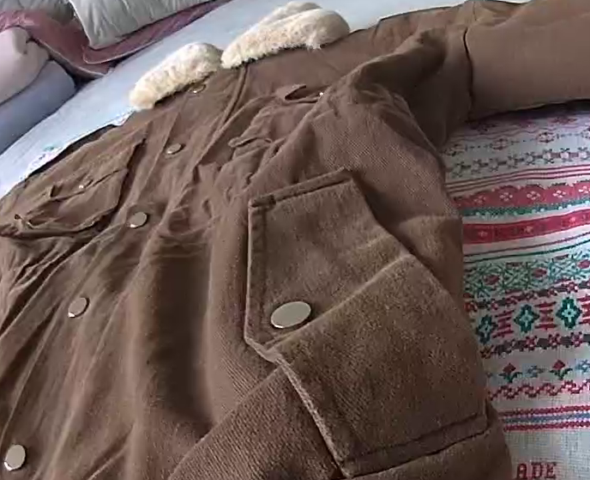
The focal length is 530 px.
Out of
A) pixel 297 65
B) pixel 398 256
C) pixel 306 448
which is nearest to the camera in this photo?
pixel 306 448

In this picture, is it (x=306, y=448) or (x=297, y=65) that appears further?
(x=297, y=65)

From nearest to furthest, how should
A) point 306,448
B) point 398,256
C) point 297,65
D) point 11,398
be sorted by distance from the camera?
point 306,448, point 398,256, point 11,398, point 297,65

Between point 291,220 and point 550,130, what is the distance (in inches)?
7.90

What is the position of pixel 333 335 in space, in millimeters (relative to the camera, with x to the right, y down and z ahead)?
(12, 31, 168)

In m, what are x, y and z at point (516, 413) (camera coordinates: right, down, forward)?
(0.081, 0.061, 0.173)

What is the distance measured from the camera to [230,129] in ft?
1.513

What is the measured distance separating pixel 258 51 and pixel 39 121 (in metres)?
1.075

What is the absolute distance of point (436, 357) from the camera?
0.158 meters

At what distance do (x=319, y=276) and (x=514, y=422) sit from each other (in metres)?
0.094

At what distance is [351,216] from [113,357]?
13.6 cm

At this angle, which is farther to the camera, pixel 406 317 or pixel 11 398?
pixel 11 398

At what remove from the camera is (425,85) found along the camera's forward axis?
1.111ft

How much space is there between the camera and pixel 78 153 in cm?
60.9

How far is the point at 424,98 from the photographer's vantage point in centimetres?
33.4

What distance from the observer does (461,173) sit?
321 millimetres

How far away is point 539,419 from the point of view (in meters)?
0.166

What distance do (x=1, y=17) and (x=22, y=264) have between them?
1.319 m

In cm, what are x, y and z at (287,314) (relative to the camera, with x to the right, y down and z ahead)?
(-0.3, 2.7, 19.2)

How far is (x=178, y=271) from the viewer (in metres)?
0.285

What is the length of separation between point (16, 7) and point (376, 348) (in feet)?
6.696

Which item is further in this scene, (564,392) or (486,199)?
(486,199)

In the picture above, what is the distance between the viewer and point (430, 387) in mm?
152
